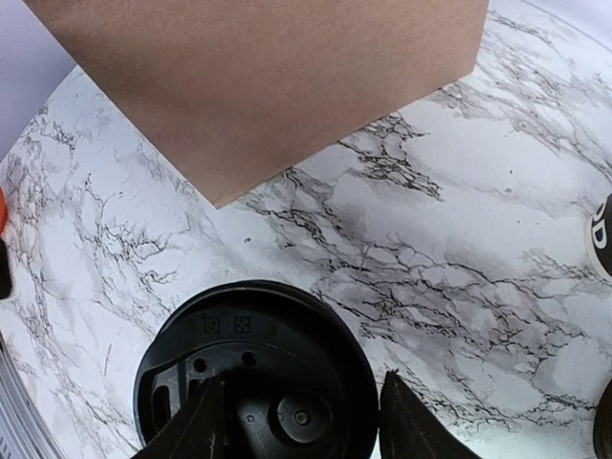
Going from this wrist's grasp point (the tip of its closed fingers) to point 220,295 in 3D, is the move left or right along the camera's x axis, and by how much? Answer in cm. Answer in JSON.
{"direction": "left", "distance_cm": 2.6}

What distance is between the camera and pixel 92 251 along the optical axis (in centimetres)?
26.9

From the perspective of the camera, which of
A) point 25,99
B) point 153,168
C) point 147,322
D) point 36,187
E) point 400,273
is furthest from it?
point 25,99

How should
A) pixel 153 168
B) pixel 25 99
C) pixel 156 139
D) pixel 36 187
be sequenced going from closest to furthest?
pixel 156 139
pixel 153 168
pixel 36 187
pixel 25 99

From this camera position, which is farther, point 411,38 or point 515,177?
point 515,177

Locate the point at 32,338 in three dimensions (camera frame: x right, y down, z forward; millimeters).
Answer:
(-277, 117, 253)

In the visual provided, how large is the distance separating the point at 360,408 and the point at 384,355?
11.9 centimetres

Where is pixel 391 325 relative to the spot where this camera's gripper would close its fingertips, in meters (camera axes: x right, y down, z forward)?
(0.059, 0.012, 0.107)

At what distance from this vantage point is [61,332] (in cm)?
24.8

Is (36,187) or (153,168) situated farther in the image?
(36,187)

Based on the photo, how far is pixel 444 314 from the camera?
196 millimetres

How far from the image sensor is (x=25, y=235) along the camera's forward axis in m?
0.303

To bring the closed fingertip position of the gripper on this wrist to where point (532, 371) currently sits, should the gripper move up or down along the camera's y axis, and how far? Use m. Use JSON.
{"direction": "down", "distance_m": 0.045}

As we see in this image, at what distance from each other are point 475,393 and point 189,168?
23.8 cm

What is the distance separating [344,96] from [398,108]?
6.0 centimetres

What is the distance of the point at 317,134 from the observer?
0.238 m

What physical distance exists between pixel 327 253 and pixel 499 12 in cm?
34.3

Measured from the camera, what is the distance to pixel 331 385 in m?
0.085

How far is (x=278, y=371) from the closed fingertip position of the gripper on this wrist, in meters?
0.013

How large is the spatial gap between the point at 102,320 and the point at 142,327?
0.153 ft

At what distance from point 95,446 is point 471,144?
1.329 ft

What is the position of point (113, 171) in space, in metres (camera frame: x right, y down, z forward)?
(-0.188, -0.056, 0.297)

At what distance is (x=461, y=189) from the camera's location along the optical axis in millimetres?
221

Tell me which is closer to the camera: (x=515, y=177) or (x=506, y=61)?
(x=515, y=177)

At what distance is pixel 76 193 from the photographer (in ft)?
0.986

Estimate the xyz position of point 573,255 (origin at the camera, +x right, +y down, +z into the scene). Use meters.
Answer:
(0.204, 0.021, 0.185)

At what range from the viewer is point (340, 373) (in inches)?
3.41
